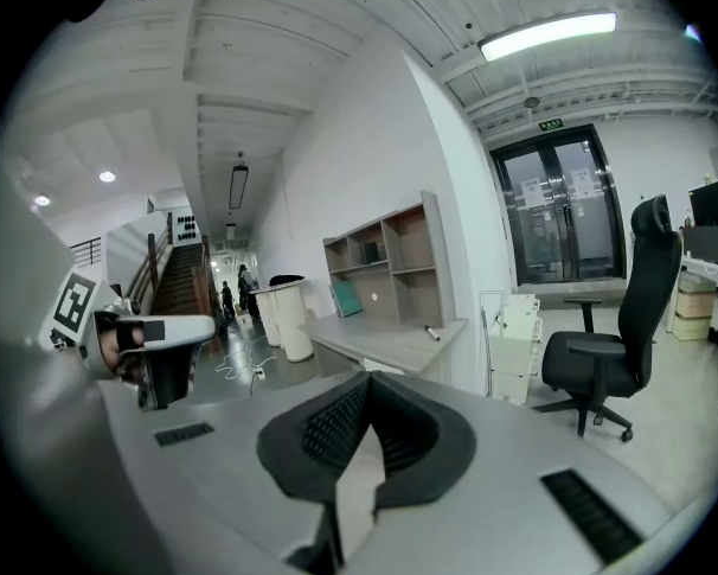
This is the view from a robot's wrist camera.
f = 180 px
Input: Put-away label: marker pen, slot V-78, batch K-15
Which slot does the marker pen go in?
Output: It goes in slot V-78.
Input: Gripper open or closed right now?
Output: The fingers look closed, with their tips together.
Input: How far into the scene is the desk at 378,339, counting from the camera (feet)? Tell me briefly.
Output: Maybe 2.5 ft.
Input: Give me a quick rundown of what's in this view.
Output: It's an indoor workspace with white walls, a grey desk with a shelf hutch, a black office chair and dark double doors on the right. On the left there's a staircase, with people standing in the background. Black gripper fingers are in the foreground, and a device with a black-and-white square marker is at the left.
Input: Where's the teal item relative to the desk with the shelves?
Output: On the desk, leaning against the shelves
Input: Is the spot at 527,244 farther from the camera than the spot at 260,327, or is it the other way around? Tell me briefly.
Output: The farther one is the spot at 260,327.
